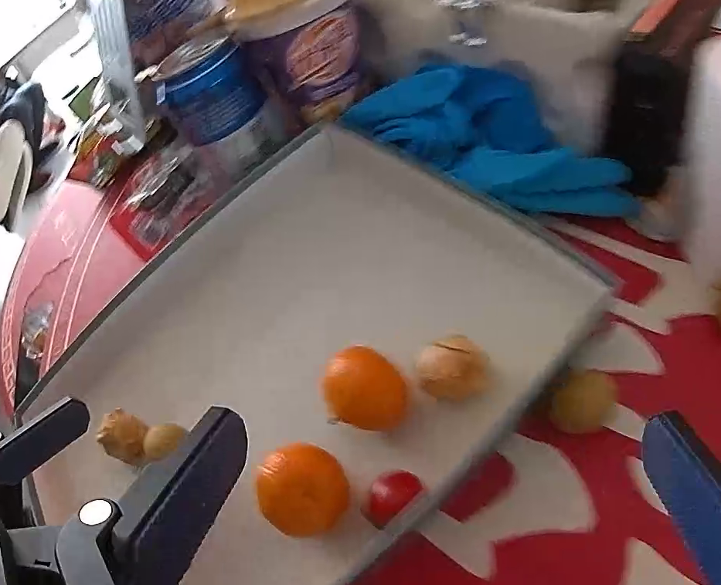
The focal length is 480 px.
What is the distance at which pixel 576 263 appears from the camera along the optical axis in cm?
17.4

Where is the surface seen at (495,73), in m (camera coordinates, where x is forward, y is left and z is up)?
(0.219, -0.066, 0.113)

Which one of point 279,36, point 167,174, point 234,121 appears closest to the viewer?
point 279,36

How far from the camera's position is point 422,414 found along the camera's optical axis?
19.3 centimetres

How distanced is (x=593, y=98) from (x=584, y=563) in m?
0.203

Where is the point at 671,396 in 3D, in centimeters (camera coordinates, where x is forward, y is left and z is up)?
(15.9, -12.3, -4.4)

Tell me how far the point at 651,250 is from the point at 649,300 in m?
0.030

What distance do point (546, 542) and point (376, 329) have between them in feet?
0.396

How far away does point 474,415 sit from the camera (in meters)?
0.184

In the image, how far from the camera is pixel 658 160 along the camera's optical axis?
0.189 m

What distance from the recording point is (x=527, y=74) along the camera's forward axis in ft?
0.680

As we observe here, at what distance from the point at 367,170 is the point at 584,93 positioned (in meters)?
0.129

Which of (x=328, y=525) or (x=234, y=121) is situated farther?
(x=234, y=121)

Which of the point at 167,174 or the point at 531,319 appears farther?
the point at 167,174

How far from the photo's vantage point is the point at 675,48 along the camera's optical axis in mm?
152

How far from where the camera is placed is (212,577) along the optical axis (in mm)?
180

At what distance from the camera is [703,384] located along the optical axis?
0.511 ft

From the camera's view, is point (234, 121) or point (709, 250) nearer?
point (709, 250)

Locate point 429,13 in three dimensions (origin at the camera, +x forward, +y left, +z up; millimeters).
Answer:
(222, -32, 150)

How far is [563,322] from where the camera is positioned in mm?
193

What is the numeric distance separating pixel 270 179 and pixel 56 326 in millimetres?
222

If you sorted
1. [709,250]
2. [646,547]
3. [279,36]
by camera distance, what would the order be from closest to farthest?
1. [646,547]
2. [709,250]
3. [279,36]

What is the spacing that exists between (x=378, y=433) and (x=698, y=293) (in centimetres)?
15.7
